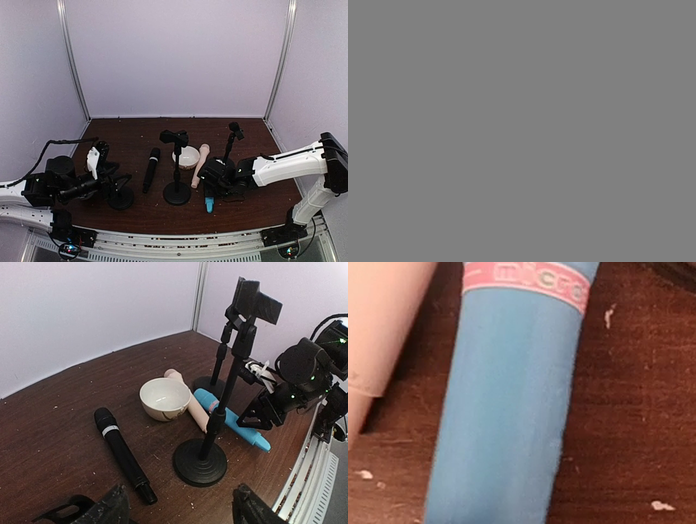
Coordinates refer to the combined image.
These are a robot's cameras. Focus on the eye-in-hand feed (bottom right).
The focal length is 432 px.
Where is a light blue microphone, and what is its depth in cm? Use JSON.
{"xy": [512, 378], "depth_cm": 10.3}
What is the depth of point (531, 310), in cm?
10.4
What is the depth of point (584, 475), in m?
0.14
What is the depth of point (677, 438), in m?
0.14
